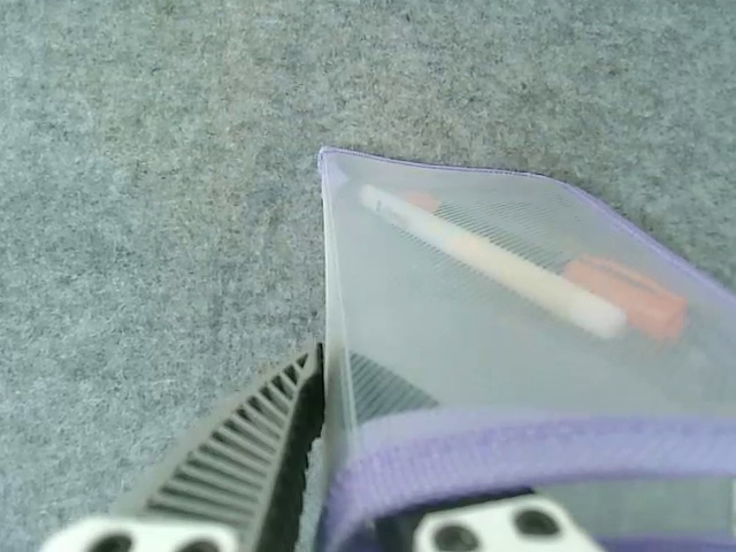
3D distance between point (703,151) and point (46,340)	35 centimeters
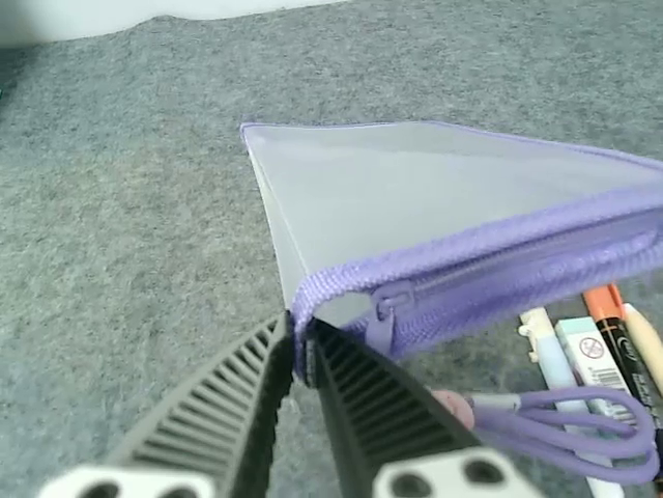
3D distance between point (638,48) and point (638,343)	26 centimeters
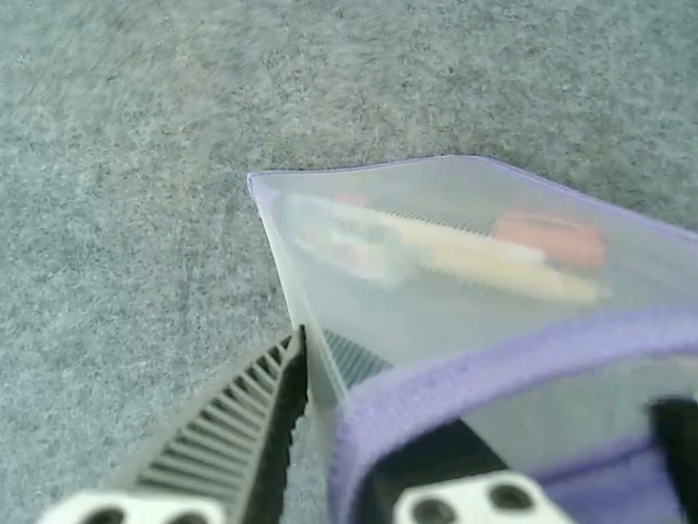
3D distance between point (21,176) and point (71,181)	3 centimeters
